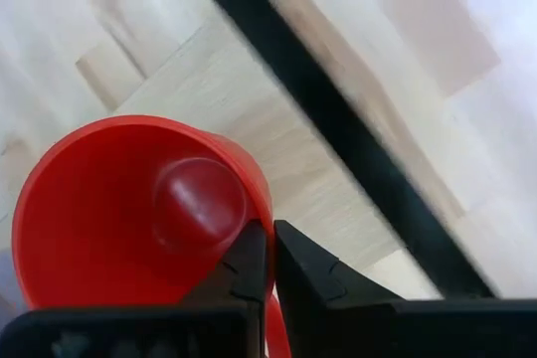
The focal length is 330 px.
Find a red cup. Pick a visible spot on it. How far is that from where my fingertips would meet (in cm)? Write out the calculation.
Where the fingertips would meet: at (276, 233), depth ≈ 10.9 cm
Red cup: at (145, 190), depth ≈ 16.4 cm
Ahead = object depth − fingertip depth = 16.4 − 10.9 = 5.5 cm
Right of the fingertips ≈ -6.1 cm
Down from the fingertips ≈ -1.2 cm
Total distance = √(ahead² + right² + down²) = √(5.5² + (-6.1)² + (-1.2)²) = 8.3 cm
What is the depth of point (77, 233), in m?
0.130
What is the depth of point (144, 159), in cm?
15.4
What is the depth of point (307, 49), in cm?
24.6
